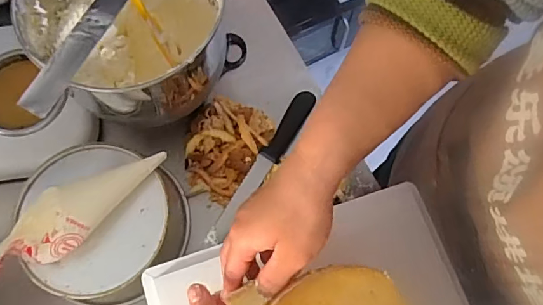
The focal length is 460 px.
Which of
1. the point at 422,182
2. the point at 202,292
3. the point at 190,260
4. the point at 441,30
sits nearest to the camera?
the point at 441,30

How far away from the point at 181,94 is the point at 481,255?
424 mm

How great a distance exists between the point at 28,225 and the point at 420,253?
481mm

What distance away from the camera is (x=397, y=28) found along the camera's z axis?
1.105ft

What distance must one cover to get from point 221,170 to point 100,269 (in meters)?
0.20

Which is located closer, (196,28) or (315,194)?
(315,194)

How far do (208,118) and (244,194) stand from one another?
0.11 m

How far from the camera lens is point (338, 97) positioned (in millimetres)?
342

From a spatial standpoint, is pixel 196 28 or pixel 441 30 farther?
pixel 196 28

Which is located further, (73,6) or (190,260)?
(73,6)

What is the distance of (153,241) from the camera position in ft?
1.74

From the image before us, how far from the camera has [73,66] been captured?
0.48 metres

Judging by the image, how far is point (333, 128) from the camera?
334 millimetres

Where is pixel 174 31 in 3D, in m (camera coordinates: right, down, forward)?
(-0.136, -0.169, 0.646)

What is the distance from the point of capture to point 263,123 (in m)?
0.65

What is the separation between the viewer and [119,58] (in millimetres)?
610

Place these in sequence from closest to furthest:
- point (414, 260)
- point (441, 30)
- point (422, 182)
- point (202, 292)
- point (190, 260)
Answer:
point (441, 30) → point (202, 292) → point (190, 260) → point (422, 182) → point (414, 260)

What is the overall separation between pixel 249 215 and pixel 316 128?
84mm

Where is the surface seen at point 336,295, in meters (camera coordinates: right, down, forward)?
(0.055, 0.122, 0.387)

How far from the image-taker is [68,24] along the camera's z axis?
59.7 centimetres

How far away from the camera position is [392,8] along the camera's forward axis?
1.121 feet

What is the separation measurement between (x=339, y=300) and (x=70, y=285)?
1.041 ft

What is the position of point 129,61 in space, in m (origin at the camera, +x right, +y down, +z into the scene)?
(-0.192, -0.122, 0.621)
